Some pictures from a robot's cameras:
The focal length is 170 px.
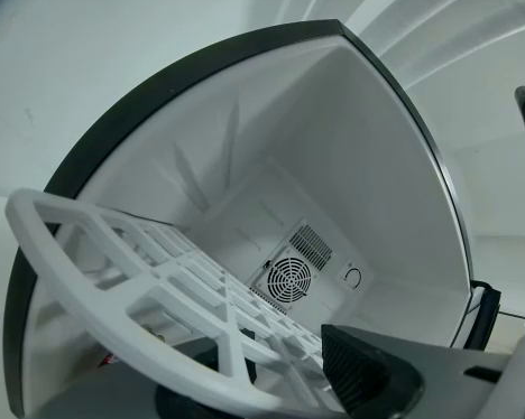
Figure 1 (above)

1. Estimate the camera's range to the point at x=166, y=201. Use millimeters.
114
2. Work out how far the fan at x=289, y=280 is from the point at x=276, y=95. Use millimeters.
254
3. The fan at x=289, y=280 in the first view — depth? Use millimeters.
263
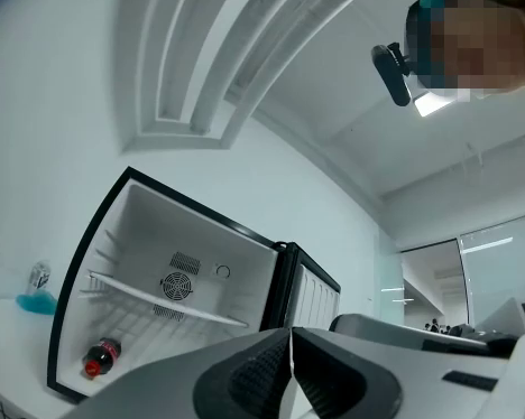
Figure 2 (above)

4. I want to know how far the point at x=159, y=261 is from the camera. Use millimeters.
454
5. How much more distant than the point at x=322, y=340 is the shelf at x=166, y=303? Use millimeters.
230
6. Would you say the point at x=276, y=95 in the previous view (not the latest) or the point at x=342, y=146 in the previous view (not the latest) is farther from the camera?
point at x=342, y=146 in the previous view (not the latest)
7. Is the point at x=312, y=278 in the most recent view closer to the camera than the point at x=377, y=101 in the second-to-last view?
no
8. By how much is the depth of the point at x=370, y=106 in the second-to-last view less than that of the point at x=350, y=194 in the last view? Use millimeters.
1810
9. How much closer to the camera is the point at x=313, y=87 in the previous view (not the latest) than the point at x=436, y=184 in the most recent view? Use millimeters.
1686
